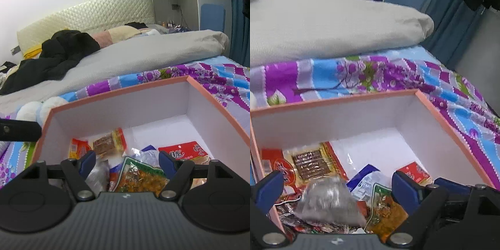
Need the camera-distance difference: the grey duvet at (281, 26) minus the pink box at (333, 103). (Unit: cm)
By about 19.0 cm.
At what distance from the camera does the point at (255, 19) appear in cm?
Close to 52.0 cm.
closest to cam between the point at (467, 92) and the point at (436, 8)?
The point at (467, 92).
camera to the point at (330, 117) distance pls
(Unit: cm)
About 35.8 cm from the camera.
Which is nearer to the camera, would you say: the point at (395, 101) or the point at (395, 13)?
The point at (395, 101) is nearer the lens.
Straight-line distance, the pink box at (333, 103) to the grey duvet at (281, 26) in cm?
roughly 36.4 cm
